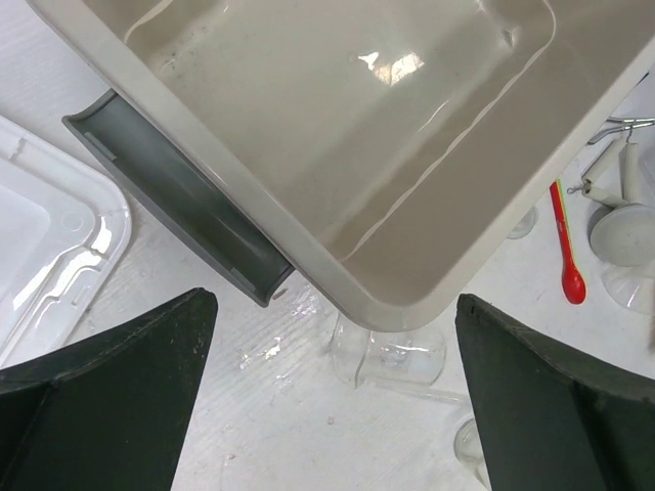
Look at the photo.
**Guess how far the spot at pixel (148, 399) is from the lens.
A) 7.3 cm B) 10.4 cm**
B)

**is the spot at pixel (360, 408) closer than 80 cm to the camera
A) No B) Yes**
B)

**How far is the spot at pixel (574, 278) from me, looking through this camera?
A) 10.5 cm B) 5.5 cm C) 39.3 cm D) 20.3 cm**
C)

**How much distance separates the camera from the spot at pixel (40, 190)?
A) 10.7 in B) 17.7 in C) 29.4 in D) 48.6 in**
A)

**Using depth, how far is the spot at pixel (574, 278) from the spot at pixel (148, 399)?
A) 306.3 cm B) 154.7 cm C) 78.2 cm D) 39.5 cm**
D)

